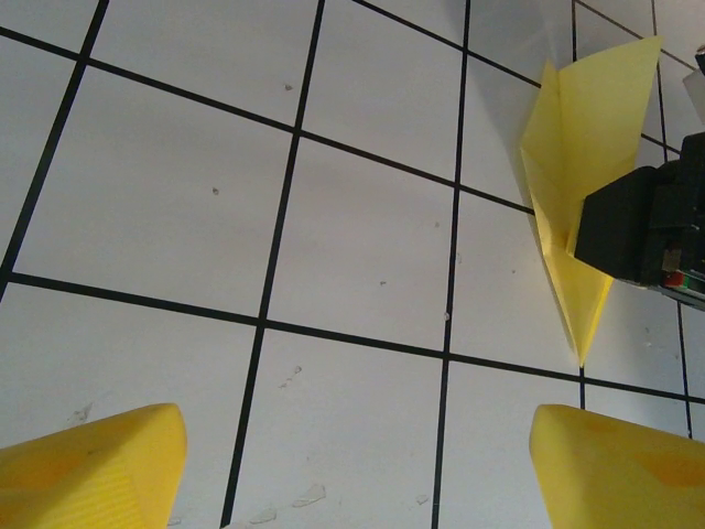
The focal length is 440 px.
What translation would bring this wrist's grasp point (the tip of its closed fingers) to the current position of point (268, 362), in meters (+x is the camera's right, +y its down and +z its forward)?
(-0.038, 0.008, 0.101)

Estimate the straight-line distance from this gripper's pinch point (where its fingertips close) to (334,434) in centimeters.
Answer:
11.4

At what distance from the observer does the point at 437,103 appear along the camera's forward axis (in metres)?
0.267

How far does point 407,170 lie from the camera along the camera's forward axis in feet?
0.810

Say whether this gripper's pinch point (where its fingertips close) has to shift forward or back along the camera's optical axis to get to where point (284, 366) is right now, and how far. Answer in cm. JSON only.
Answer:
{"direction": "forward", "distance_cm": 10.3}

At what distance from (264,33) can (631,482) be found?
244 mm

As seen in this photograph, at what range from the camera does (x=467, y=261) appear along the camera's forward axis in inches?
9.83

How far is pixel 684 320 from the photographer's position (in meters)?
0.317

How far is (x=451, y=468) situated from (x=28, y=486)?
0.646ft

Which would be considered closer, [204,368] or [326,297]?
[204,368]

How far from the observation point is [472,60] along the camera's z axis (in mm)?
287

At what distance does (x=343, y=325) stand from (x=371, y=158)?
9.4 centimetres

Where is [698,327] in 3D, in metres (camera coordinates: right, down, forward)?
(0.259, 0.045, 0.321)

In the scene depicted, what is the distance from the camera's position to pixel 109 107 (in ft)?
0.627

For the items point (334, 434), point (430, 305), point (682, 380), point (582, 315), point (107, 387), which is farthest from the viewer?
point (682, 380)

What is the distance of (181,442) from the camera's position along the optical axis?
0.304 feet

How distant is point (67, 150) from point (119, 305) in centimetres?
6.9

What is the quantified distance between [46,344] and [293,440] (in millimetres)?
105

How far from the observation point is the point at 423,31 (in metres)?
0.276

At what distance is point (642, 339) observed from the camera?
0.294 meters

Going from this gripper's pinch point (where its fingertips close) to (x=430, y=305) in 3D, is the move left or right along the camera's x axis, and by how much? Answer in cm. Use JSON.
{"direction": "right", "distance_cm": 4.1}

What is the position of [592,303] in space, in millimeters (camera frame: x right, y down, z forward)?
(149, 23, 267)

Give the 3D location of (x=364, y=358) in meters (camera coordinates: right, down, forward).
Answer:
(0.007, 0.045, 0.213)

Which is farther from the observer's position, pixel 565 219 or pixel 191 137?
pixel 565 219

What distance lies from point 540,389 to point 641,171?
0.129 meters

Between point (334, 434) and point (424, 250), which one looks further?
point (424, 250)

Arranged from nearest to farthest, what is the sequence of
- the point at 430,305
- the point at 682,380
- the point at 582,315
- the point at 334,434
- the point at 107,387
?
the point at 107,387, the point at 334,434, the point at 430,305, the point at 582,315, the point at 682,380
